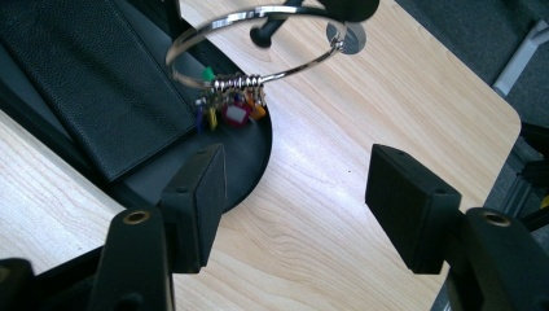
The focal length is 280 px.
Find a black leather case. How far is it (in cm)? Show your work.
Pixel: (73, 43)
Opposite edges: (47, 102), (137, 36)
Size in the image = sqrt((137 - 47)^2 + (102 - 36)^2) = 112 px
Physical size ≈ 9.4 cm
Depth = focal length * physical size / size in the image = 280 * 9.4 / 112 = 23.5 cm
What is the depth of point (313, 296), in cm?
27.1
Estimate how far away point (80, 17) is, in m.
0.26
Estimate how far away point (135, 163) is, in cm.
23.6
